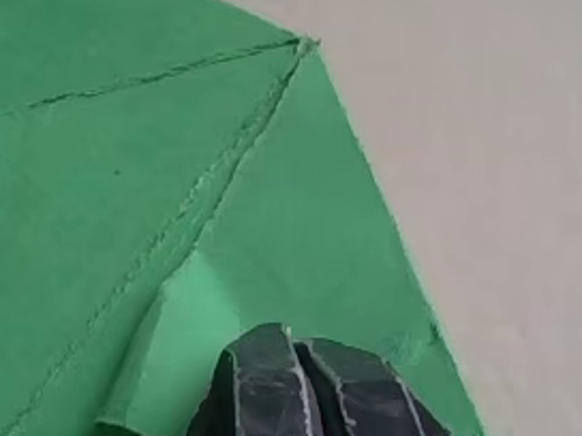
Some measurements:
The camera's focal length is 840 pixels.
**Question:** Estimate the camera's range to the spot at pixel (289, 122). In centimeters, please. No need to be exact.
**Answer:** 13 centimeters

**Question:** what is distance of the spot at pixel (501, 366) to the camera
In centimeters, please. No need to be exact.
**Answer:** 10 centimeters

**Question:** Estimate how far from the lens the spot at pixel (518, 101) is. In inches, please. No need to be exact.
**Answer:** 5 inches

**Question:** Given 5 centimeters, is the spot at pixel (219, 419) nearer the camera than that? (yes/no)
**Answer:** no

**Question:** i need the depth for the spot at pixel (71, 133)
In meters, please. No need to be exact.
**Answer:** 0.13 meters

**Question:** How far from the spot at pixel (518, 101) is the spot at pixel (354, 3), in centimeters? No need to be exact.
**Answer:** 3 centimeters

